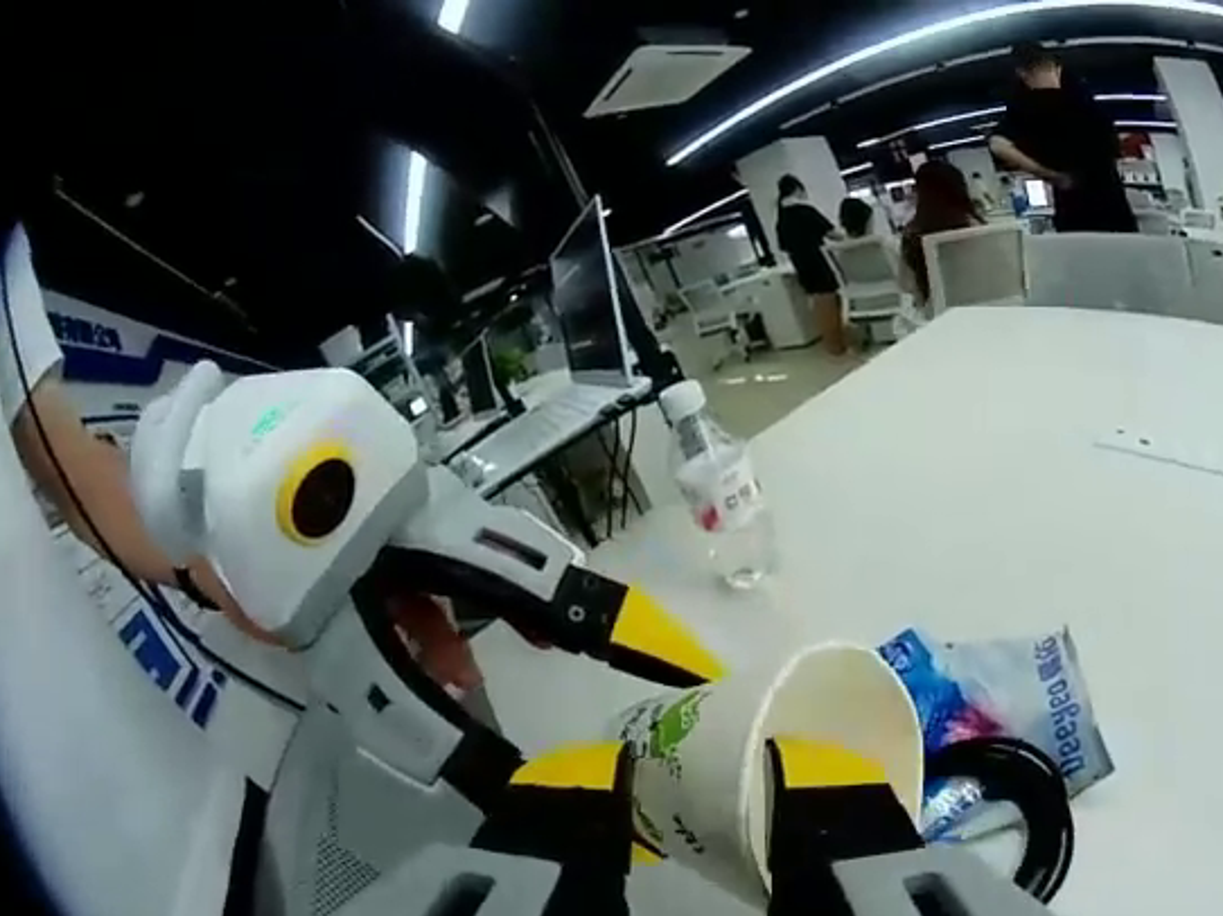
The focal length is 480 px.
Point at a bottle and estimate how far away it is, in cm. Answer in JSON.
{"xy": [711, 463], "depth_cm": 34.7}
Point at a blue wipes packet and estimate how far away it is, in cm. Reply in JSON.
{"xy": [991, 687], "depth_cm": 21.7}
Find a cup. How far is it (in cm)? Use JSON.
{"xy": [700, 811], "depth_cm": 9.2}
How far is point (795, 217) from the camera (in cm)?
292.0
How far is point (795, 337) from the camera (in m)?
3.978
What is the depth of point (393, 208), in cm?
266.8
